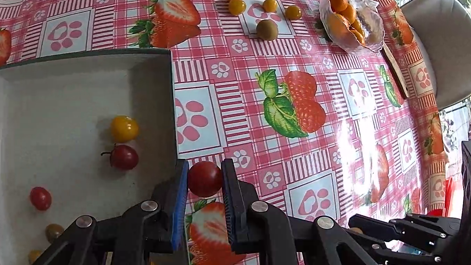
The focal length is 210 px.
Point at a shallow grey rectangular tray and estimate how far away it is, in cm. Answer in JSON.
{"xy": [170, 95], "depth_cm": 18.6}
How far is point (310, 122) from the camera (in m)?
0.230
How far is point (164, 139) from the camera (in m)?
0.192
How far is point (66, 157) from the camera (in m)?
0.170
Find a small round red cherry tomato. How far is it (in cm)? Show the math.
Pixel: (205, 179)
Opposite edges: (204, 160), (204, 197)
Size in the image = 197 - 160 = 37 px
Real size ~ 2.1 cm
Depth = focal length * real size / size in the image = 210 * 2.1 / 37 = 11.9 cm
